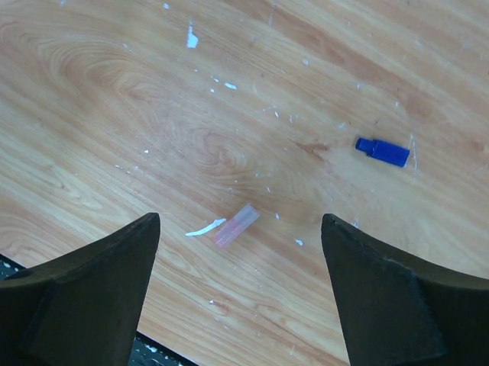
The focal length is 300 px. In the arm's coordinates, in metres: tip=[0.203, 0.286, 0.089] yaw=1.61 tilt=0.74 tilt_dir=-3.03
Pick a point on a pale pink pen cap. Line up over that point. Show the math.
Pale pink pen cap: at (247, 216)
Spot straight below the gripper: (240, 194)
Offset right in the image: about 0.005 m
Offset up in the image: about -0.017 m
Image right, in the arm's axes = (cos(yaw), sin(yaw)) = (cos(1.61), sin(1.61)) = (-0.039, 0.999)
Image up, in the arm's axes = (-sin(yaw), cos(yaw)) = (-0.999, -0.039)
Move = offset right * image right + offset up * image up = 0.005 * (-0.039, 0.999) + (-0.017) * (-0.999, -0.039) = (0.017, 0.006) m
Goal = tip + move = (0.203, 0.286) + (0.017, 0.006) = (0.220, 0.292) m
Distance to move = sqrt(0.017^2 + 0.006^2) = 0.018 m
Already lined up (within 0.02 m)? 0.018 < 0.02, so yes
